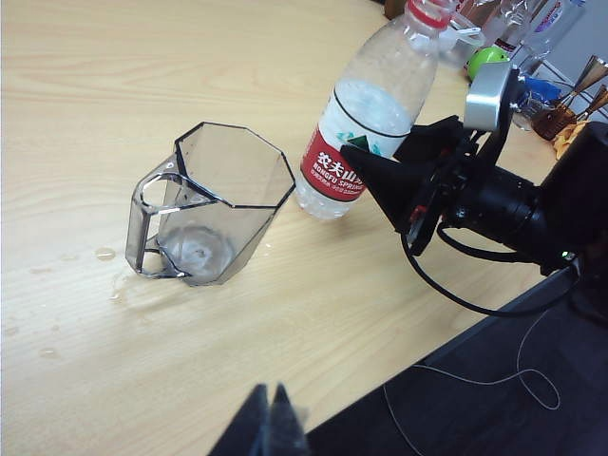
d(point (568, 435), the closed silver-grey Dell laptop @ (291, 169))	Not in this picture.
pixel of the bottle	(366, 114)
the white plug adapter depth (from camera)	No white plug adapter visible.
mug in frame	Yep.
